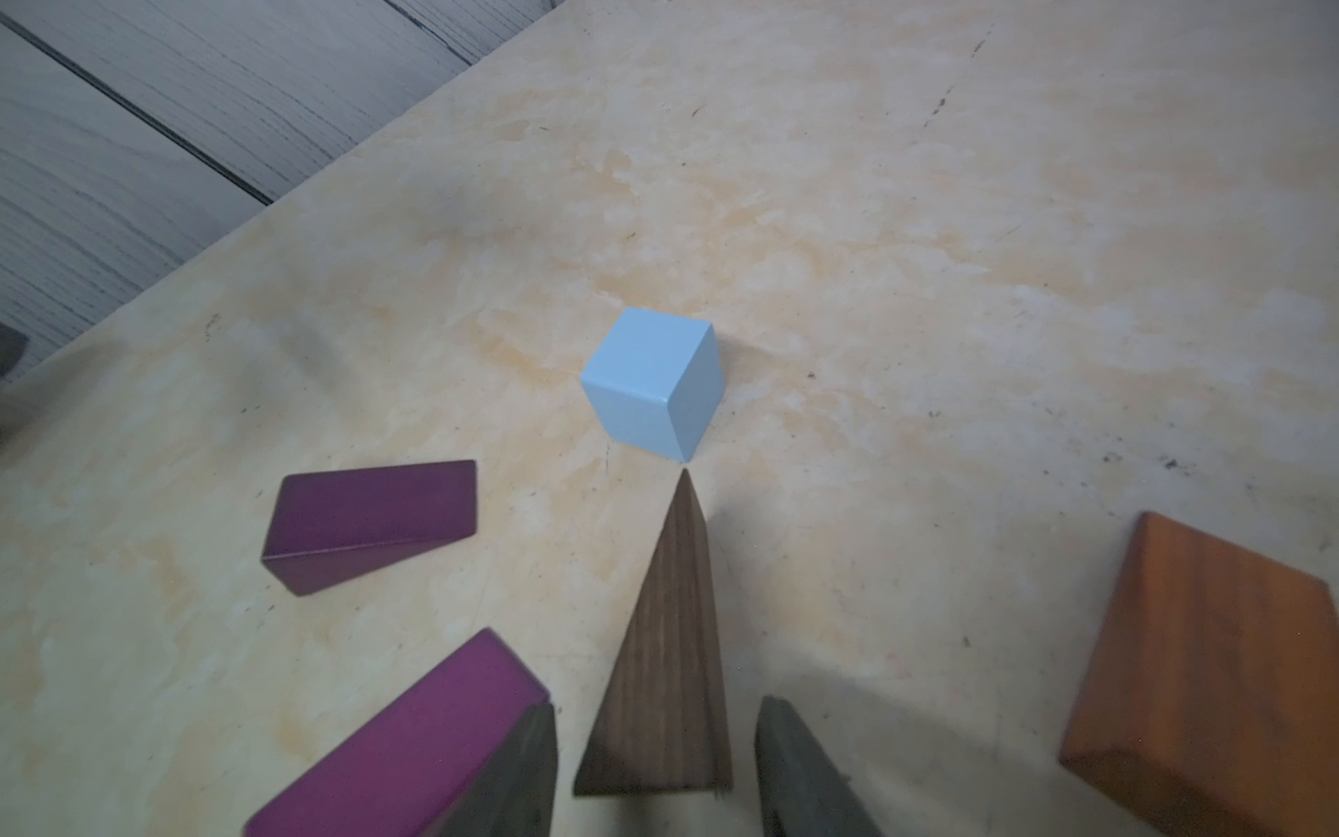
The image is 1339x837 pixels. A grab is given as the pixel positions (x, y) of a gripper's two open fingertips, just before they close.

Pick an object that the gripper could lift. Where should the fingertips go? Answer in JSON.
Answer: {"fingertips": [[569, 438], [762, 376]]}

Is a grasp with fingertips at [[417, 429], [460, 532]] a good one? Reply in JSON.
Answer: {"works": false, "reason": "slips"}

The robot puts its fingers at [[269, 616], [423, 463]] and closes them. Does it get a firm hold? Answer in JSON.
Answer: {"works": false, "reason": "slips"}

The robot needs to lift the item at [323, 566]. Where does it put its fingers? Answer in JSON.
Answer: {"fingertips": [[374, 598], [389, 459]]}

